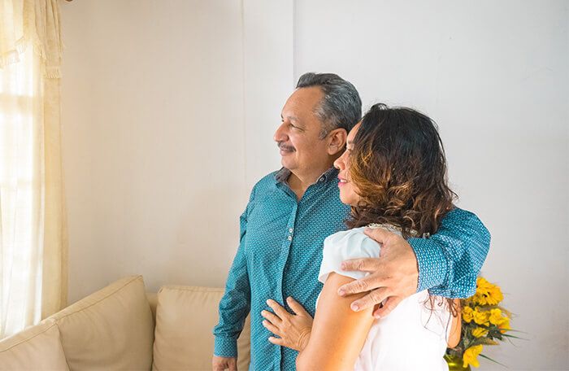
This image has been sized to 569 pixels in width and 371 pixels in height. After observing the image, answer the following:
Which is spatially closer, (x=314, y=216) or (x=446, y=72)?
(x=314, y=216)

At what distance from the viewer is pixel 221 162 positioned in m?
2.40

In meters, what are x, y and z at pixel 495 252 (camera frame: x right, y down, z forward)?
(0.97, 0.31, 2.20)

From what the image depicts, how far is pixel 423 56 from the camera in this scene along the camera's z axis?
2.19 m

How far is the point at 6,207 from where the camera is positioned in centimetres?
186

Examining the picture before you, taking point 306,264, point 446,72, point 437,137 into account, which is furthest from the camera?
point 446,72

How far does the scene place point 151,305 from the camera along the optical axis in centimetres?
242

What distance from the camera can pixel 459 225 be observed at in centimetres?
115

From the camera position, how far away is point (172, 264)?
2.51 metres

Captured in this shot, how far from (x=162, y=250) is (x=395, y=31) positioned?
1.59 meters

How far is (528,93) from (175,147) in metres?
1.68

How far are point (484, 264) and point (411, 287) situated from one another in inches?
56.4

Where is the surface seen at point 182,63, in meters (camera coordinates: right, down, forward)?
(-0.51, -0.61, 2.39)

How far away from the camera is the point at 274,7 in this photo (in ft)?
7.45

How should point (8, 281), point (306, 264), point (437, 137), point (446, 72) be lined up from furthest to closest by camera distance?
point (446, 72) → point (8, 281) → point (306, 264) → point (437, 137)

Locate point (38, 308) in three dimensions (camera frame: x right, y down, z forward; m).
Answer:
(-1.03, 0.52, 2.01)

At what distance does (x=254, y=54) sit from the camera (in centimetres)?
231

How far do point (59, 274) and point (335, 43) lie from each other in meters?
1.64

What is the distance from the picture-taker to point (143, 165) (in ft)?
8.14

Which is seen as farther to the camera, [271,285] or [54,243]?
[54,243]

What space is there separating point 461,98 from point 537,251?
0.77 m

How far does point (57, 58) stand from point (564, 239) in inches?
93.8

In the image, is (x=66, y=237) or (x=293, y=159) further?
(x=66, y=237)
